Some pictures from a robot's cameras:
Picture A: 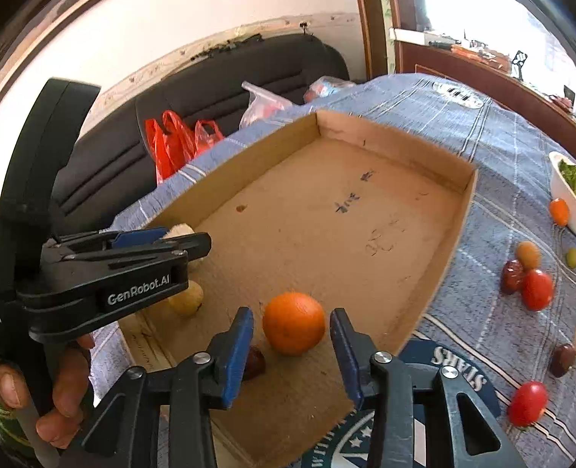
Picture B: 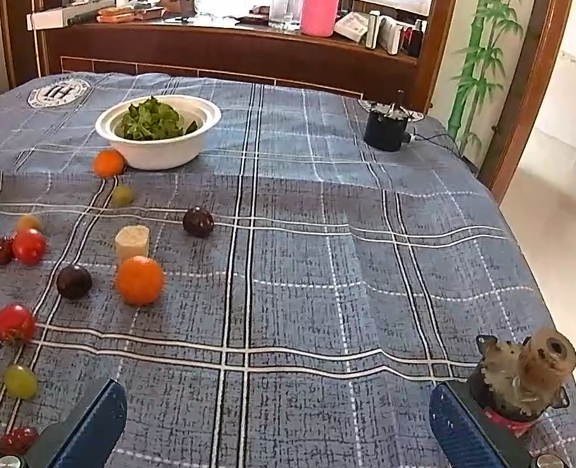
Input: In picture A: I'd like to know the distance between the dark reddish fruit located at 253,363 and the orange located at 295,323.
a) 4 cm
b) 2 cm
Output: a
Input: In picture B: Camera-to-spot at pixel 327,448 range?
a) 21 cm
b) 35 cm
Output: a
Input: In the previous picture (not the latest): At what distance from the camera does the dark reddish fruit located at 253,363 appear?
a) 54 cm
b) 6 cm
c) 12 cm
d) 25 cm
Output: c
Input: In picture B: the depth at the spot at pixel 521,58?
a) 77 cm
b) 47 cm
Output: a
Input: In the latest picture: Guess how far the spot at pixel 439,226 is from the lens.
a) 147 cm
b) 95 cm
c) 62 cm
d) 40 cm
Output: d
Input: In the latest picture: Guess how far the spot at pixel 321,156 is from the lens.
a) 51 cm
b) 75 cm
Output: a
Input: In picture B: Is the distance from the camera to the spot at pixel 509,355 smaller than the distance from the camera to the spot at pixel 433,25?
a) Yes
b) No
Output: a
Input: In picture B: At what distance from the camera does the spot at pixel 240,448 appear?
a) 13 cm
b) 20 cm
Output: b
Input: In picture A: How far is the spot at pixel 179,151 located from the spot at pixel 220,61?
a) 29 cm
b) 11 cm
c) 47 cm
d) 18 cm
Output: c
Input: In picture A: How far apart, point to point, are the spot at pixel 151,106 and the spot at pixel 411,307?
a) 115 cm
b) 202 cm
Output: a
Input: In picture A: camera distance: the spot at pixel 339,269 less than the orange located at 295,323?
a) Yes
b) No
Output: b
